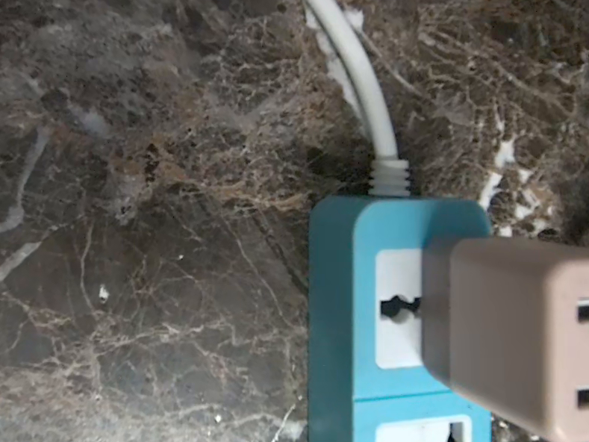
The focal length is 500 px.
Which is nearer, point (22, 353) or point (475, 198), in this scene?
point (22, 353)

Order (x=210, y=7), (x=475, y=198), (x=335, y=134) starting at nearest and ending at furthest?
1. (x=210, y=7)
2. (x=335, y=134)
3. (x=475, y=198)

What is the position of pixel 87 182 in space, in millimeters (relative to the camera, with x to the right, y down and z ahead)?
(-67, -12, 152)

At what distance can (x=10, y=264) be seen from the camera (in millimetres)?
145

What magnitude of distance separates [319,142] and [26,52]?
102mm

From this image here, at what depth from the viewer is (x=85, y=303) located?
154 mm

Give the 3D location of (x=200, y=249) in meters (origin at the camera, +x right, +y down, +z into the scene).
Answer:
(-0.033, 0.009, 0.168)

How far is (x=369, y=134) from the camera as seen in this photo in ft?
0.624

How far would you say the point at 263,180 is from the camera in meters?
0.175

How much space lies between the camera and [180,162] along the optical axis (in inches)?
6.44

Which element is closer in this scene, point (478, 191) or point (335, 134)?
point (335, 134)

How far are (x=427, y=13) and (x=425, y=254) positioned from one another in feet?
0.295

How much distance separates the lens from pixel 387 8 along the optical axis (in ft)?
0.625

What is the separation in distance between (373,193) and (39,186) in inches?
4.48

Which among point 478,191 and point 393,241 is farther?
point 478,191

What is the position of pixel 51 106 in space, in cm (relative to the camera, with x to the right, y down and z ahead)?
(-7.7, -3.4, 14.7)

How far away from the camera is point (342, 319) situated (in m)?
0.164

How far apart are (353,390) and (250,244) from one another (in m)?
0.054

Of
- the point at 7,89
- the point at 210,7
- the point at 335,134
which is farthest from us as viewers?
the point at 335,134

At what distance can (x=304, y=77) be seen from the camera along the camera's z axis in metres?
0.179

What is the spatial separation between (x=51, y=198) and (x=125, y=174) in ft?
0.080

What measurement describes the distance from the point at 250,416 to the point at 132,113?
105mm

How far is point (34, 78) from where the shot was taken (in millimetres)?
144
